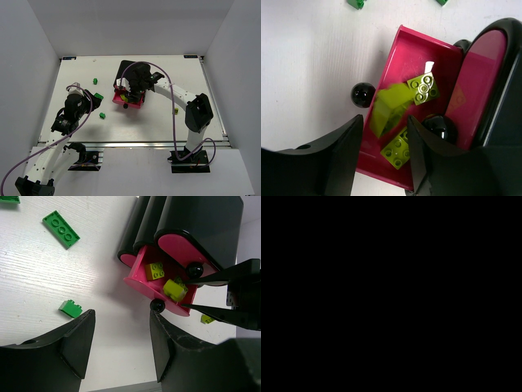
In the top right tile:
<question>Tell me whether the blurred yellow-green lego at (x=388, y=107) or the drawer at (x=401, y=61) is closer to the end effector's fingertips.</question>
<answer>blurred yellow-green lego</answer>
